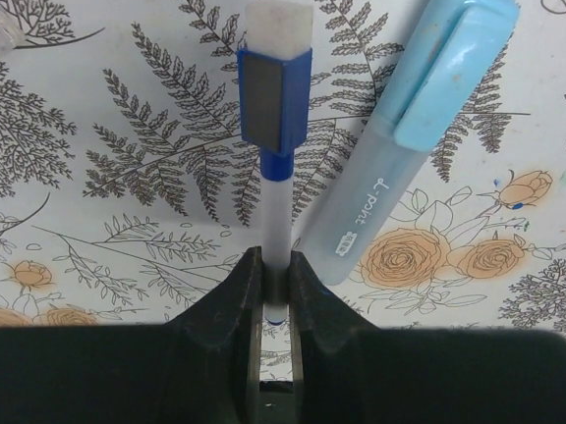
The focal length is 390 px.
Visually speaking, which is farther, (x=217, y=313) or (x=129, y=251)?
(x=129, y=251)

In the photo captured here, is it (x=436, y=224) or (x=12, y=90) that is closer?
(x=12, y=90)

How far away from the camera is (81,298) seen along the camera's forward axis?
193mm

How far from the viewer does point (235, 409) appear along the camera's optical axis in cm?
6.6

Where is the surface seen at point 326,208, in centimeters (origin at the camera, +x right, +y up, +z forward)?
(1.7, 0.1, 15.1)

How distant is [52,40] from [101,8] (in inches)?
0.77

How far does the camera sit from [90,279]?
183mm

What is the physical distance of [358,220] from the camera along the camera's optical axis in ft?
0.476

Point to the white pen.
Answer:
(275,219)

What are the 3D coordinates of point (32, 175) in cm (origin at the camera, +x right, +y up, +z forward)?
(-9.5, 1.4, 14.5)

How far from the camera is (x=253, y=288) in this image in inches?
4.07

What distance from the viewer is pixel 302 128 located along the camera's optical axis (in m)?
0.093

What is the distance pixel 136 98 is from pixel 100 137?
0.85 inches

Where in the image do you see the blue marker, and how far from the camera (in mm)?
(385, 188), 136 mm

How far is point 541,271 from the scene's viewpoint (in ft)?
0.595

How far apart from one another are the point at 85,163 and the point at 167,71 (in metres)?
0.050

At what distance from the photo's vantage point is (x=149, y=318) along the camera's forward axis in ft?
0.668

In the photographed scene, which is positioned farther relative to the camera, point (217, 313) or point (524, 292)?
point (524, 292)

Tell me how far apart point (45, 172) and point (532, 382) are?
160mm
